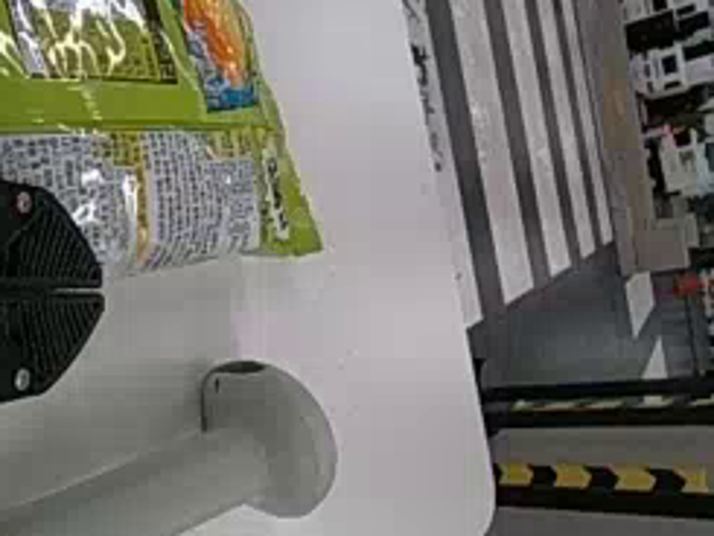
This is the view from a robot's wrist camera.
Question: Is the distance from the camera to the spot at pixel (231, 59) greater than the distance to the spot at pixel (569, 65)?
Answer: no

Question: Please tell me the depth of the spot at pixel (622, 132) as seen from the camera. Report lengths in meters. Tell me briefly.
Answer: Maybe 6.69 m.

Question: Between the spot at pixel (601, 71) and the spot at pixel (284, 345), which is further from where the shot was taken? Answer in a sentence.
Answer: The farther one is the spot at pixel (601, 71).

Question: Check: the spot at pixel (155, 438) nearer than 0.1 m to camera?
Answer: no

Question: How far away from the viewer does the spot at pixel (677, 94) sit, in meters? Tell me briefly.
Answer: Approximately 9.25 m.

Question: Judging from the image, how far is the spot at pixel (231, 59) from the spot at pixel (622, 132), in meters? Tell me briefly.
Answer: Somewhere around 7.08 m.

